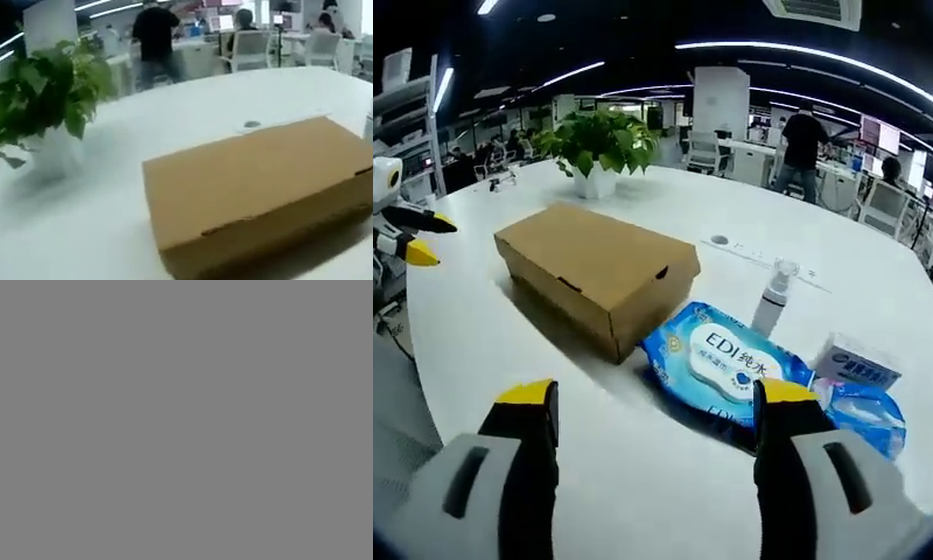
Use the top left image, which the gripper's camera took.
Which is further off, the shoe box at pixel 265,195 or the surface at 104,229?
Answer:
the surface at 104,229
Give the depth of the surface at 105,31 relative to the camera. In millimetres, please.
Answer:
5078 mm
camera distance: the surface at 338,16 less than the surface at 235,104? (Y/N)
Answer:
N
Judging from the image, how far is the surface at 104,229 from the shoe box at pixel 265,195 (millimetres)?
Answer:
263 mm
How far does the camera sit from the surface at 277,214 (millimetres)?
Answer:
213 mm
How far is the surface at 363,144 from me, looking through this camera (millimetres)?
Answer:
269 mm
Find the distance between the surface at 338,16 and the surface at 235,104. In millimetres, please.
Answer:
3192 mm
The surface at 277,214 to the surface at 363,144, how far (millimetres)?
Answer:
175 mm
